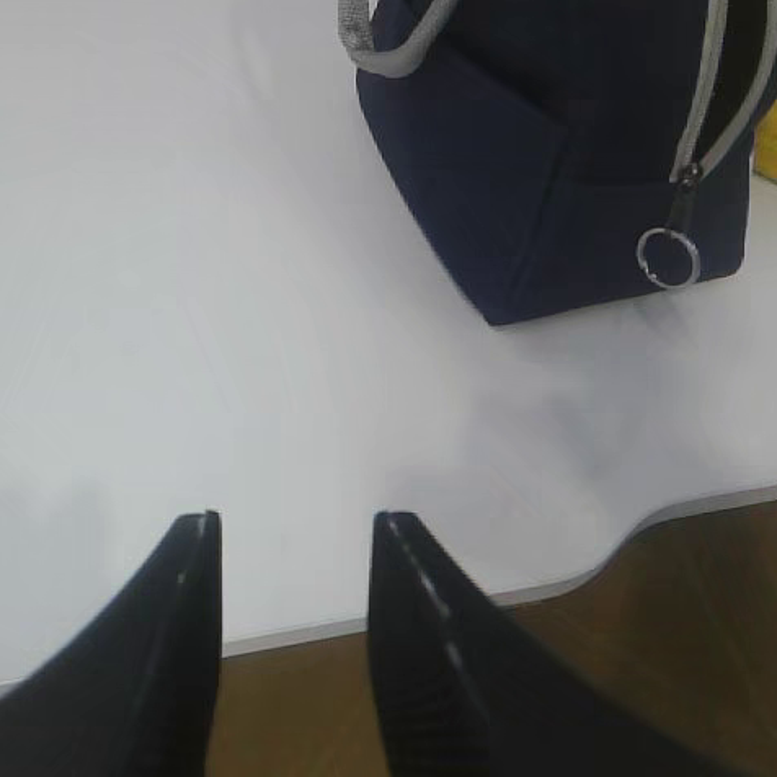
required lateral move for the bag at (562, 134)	right
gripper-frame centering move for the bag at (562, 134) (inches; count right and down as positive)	[4.4, -1.6]
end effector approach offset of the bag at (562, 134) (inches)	9.4
